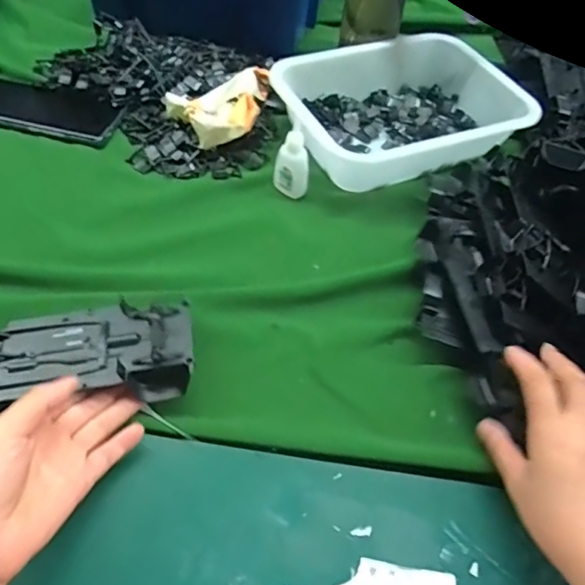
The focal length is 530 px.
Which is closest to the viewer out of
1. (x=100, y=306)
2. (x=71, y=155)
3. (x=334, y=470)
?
(x=334, y=470)

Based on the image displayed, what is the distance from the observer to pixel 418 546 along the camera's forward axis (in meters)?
0.33

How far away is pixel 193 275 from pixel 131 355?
0.11 m

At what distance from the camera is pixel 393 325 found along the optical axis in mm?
426

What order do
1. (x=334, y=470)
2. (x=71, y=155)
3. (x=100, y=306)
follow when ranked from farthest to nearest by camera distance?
(x=71, y=155) > (x=100, y=306) > (x=334, y=470)

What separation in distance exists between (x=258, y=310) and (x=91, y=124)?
0.31 m

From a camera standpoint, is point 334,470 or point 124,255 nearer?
point 334,470

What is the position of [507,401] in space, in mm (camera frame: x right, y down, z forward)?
(148, 75, 366)

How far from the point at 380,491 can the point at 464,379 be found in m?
0.10

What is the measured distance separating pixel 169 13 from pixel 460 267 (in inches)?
19.54

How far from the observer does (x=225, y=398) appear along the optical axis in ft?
1.24

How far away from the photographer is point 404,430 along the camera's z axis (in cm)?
37.6

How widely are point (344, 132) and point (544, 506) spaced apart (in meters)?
0.41

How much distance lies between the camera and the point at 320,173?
54.0cm

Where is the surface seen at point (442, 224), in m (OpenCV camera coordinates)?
(0.126, -0.057, 0.447)

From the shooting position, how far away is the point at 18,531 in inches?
10.52

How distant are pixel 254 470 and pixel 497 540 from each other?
6.27 inches

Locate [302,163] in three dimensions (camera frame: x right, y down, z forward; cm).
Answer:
(0.9, -12.0, 49.6)

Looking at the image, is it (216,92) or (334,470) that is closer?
(334,470)

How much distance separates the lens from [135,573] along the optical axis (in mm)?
308

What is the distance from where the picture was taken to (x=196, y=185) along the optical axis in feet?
1.71

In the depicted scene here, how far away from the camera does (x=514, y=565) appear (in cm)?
32.7

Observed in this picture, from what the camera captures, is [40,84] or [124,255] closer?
[124,255]
